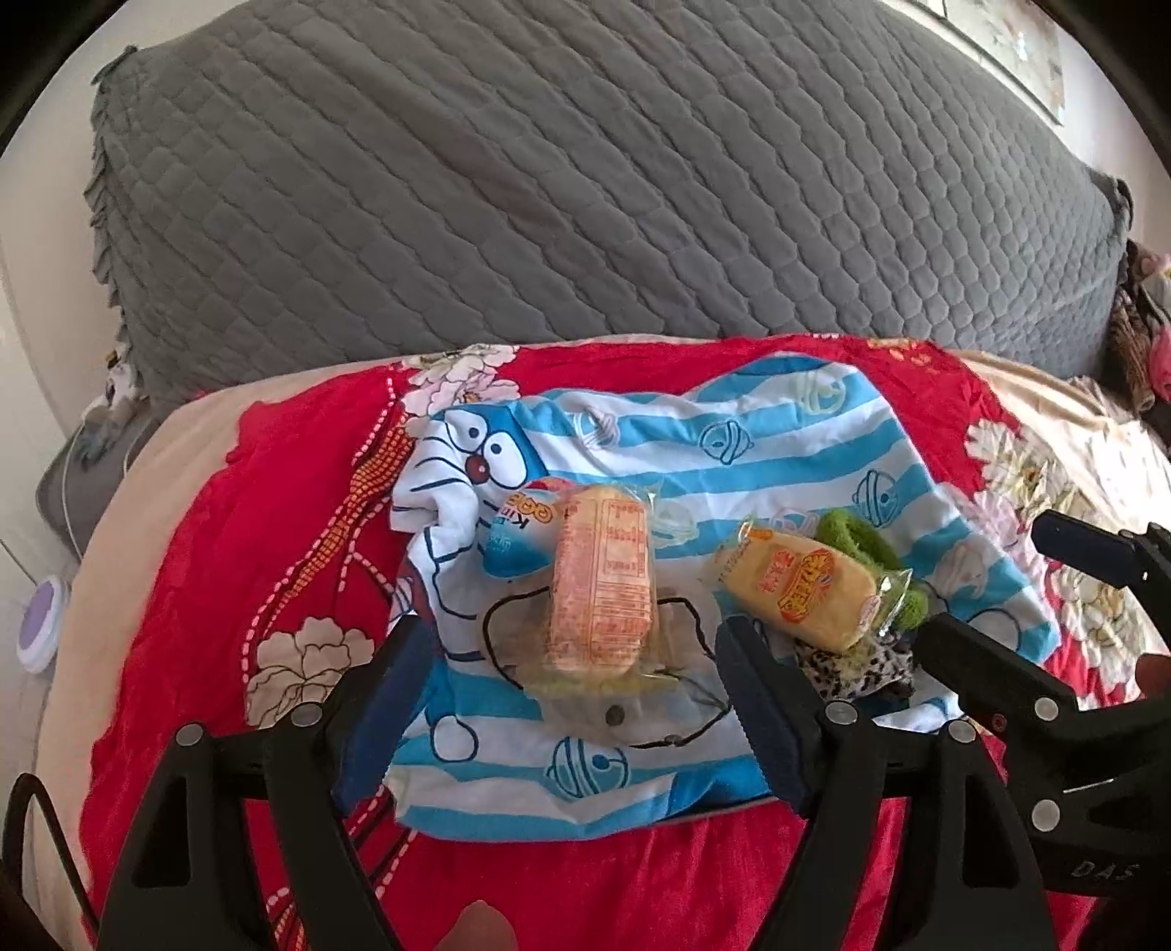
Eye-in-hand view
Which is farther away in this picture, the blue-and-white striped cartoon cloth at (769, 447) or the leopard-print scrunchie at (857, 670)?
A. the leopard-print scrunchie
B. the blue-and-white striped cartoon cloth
B
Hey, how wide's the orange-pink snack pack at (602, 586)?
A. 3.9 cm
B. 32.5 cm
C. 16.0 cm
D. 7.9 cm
A
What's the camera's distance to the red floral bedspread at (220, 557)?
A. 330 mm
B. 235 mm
B
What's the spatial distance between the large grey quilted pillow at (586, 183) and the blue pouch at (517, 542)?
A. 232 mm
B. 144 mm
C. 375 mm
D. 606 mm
C
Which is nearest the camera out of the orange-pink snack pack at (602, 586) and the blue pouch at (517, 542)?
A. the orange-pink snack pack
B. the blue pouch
A
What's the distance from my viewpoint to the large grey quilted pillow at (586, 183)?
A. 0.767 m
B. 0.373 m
B
